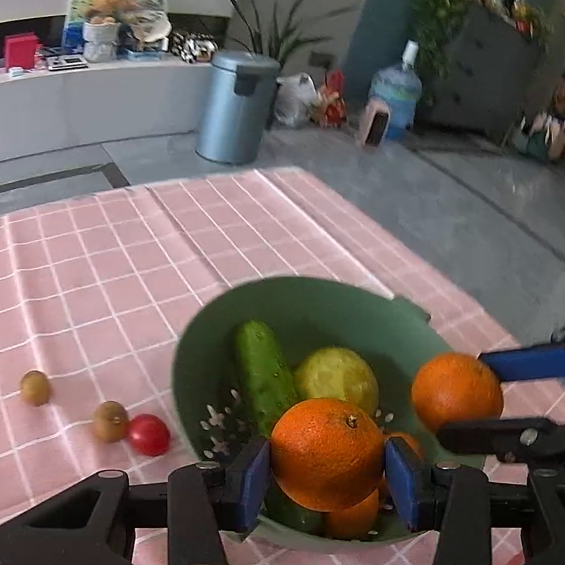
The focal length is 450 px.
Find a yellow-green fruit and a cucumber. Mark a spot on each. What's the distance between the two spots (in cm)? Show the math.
Yellow-green fruit: pixel (335, 371), depth ≈ 28.8 cm
Cucumber: pixel (268, 385), depth ≈ 26.5 cm
Gap in the image plane ≈ 4.0 cm
Depth gap = 28.8 − 26.5 = 2.3 cm
Total distance = √(gap in the image plane² + depth gap²) = √(4.0² + 2.3²) = 4.6 cm
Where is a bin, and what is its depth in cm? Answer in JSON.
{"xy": [241, 78], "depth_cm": 126.1}
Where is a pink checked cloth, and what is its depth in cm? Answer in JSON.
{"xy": [86, 291], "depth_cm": 35.0}
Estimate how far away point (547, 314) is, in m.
1.405
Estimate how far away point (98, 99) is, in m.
1.247
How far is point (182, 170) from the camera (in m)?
1.389
